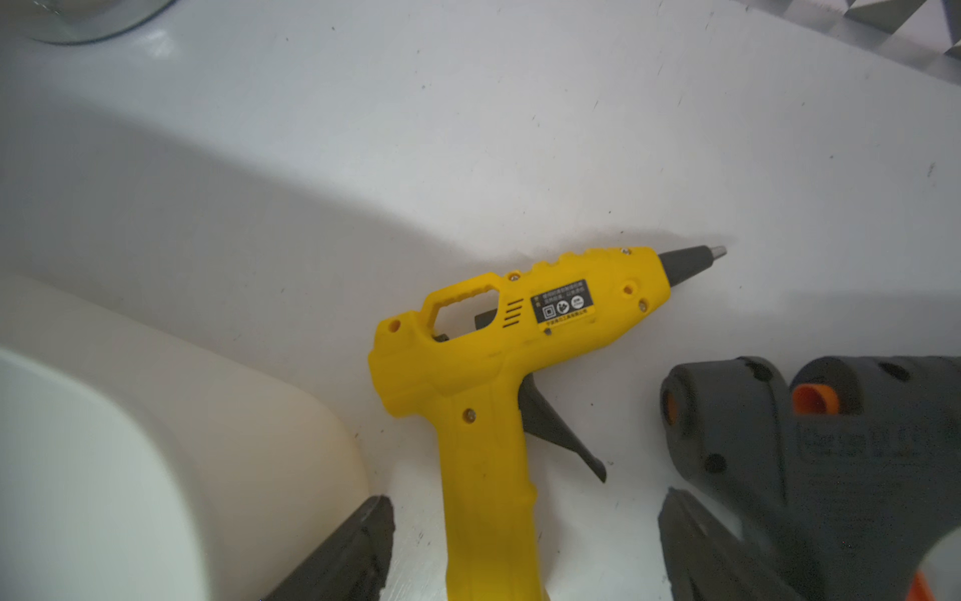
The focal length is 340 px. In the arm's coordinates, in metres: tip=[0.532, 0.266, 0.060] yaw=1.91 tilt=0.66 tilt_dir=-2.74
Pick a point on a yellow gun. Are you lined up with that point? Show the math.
Yellow gun: at (568, 305)
Where the gripper would land if it went straight down: (504, 490)
Error right in the image: about 0.021 m
Error up in the image: about 0.054 m
Image right, in the arm's axes = (cos(yaw), sin(yaw)) = (cos(1.91), sin(1.91)) = (-0.333, 0.943)
Image up, in the arm's axes = (-sin(yaw), cos(yaw)) = (-0.943, -0.333)
Move = error right * image right + error up * image up = 0.021 * (-0.333, 0.943) + 0.054 * (-0.943, -0.333) = (-0.058, 0.002) m
Target = tip + move = (0.532, 0.266) + (-0.058, 0.002) = (0.474, 0.268) m
Length of the move = sqrt((-0.058)^2 + 0.002^2) = 0.058 m
Lined up (within 0.02 m)? 0.058 >= 0.02, so no
